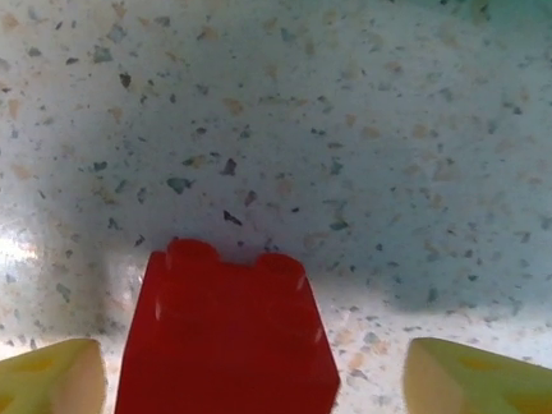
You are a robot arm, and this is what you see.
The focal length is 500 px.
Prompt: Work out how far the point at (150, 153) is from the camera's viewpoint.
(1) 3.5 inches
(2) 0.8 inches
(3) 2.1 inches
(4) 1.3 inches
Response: (1) 3.5 inches

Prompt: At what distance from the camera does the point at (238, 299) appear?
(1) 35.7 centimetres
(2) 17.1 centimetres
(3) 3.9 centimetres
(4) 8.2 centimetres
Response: (4) 8.2 centimetres

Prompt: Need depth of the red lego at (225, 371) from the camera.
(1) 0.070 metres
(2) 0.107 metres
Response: (1) 0.070 metres

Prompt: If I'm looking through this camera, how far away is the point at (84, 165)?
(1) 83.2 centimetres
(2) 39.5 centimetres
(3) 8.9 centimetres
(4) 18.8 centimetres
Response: (3) 8.9 centimetres

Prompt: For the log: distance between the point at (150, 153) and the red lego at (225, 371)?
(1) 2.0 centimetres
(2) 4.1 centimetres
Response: (2) 4.1 centimetres

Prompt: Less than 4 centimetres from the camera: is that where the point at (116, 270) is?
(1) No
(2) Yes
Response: (1) No

